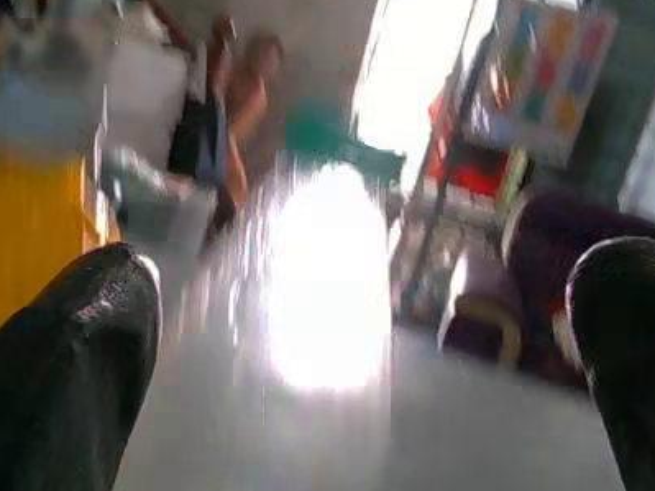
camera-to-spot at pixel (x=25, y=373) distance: 2.6 inches
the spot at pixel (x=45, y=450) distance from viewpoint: 2.5 inches
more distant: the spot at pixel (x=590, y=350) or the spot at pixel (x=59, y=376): The spot at pixel (x=590, y=350)
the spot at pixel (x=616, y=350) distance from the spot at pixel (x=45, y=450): 2.8 inches
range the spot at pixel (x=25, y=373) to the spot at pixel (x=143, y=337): 1.0 inches
